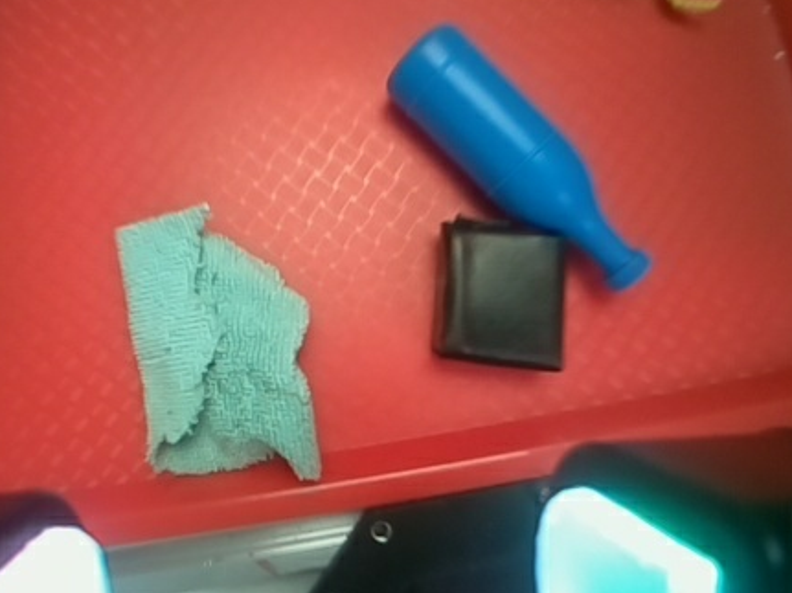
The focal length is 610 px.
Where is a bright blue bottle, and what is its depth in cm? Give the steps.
Position in the image: (445, 85)
Edges: (410, 50), (640, 280)
Apparent span = sqrt((640 - 410)^2 + (280 - 50)^2) = 325 px
Physical span: about 11.1 cm
Depth = focal length * physical span / apparent span = 610 * 11.1 / 325 = 20.8 cm
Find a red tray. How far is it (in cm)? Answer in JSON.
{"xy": [57, 57], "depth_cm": 23.4}
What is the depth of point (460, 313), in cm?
20.4
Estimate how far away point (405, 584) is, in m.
0.203
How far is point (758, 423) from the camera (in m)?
0.211
